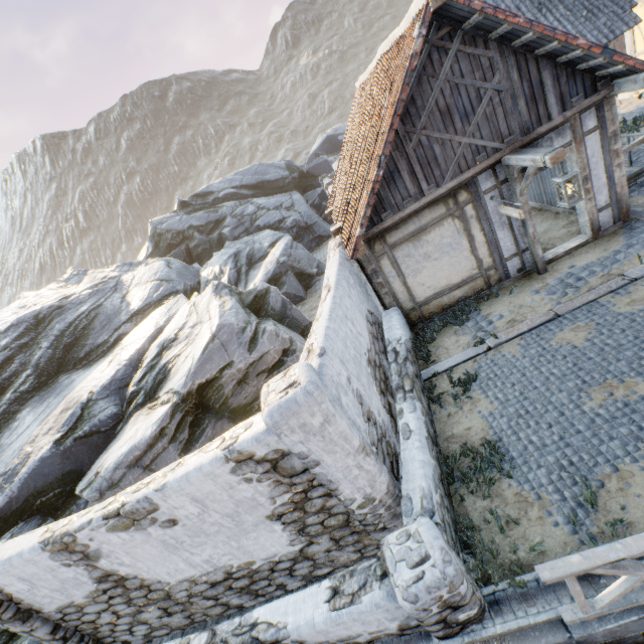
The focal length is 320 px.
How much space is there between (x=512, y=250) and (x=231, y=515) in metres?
7.99

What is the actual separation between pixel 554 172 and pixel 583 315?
4818mm

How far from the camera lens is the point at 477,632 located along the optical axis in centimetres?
362

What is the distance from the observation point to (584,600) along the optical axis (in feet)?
10.1

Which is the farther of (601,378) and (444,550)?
(601,378)

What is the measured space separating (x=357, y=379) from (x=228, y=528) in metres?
2.69

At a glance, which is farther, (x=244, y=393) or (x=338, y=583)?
(x=244, y=393)

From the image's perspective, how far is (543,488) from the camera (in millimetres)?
4406

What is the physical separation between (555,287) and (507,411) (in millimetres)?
3478

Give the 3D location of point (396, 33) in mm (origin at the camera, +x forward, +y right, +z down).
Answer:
(6508, 1515, -5827)

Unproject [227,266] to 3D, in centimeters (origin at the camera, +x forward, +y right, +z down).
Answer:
(1716, -501, -298)

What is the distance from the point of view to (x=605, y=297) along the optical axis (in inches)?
247

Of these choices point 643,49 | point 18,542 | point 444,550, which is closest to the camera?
point 444,550

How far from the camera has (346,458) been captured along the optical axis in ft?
12.6

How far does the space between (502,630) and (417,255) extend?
6.50 meters

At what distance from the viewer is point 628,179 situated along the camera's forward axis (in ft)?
27.5

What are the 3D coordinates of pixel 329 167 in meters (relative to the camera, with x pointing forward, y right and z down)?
(26.08, 0.61, -12.51)

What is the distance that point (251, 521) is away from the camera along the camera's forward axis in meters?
4.30

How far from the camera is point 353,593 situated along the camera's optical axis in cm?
376

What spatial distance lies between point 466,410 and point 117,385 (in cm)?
1017

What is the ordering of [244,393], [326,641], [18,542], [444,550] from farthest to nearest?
1. [244,393]
2. [18,542]
3. [326,641]
4. [444,550]

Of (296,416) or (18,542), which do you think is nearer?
(296,416)

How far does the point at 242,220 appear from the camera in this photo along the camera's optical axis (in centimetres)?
2198
